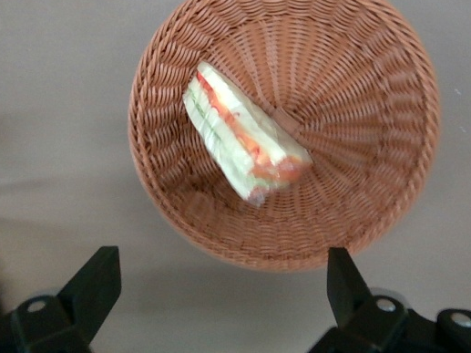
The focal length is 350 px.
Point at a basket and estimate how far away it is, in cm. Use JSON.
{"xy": [368, 34], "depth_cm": 33.3}
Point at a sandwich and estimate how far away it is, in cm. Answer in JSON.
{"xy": [242, 135], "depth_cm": 28.5}
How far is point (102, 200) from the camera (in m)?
0.410
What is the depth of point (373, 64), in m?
0.355
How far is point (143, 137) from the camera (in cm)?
33.8
